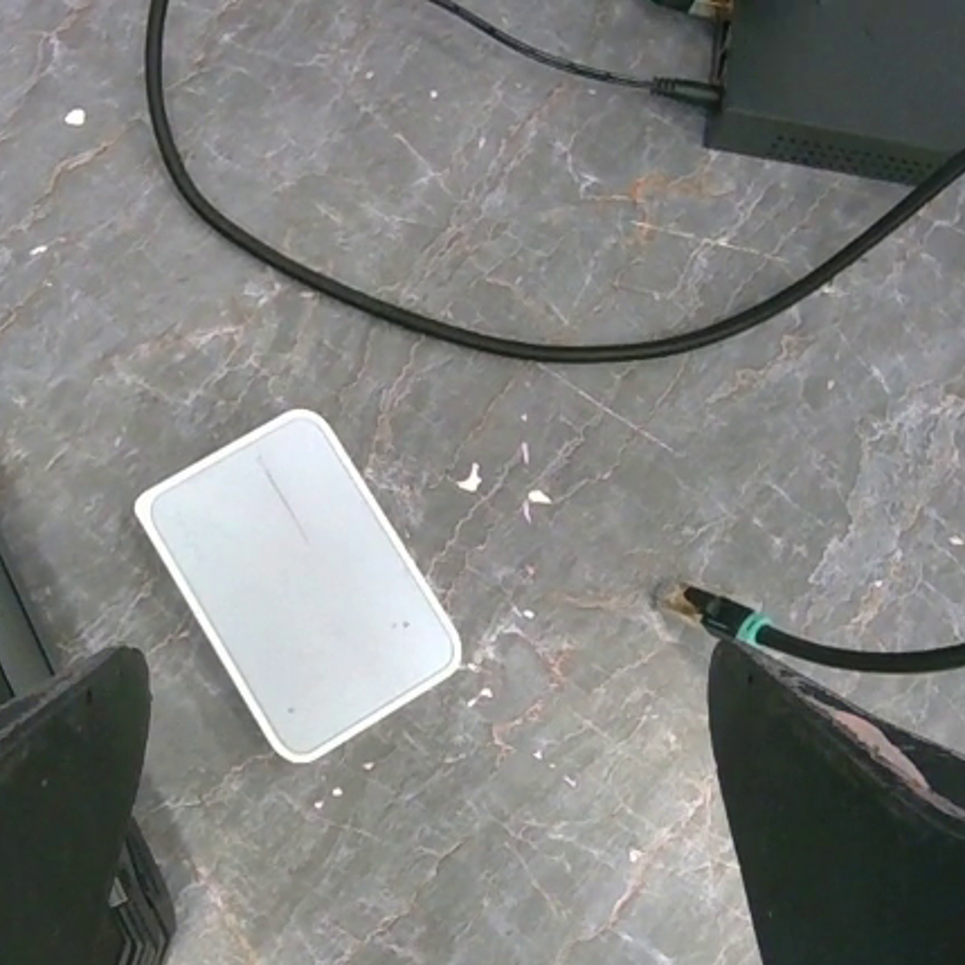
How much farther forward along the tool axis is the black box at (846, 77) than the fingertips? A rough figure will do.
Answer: 29 centimeters.
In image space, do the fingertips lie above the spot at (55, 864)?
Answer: Yes.
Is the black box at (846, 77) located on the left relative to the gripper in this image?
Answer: No.
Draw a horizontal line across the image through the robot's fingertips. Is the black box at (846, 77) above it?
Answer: Yes.
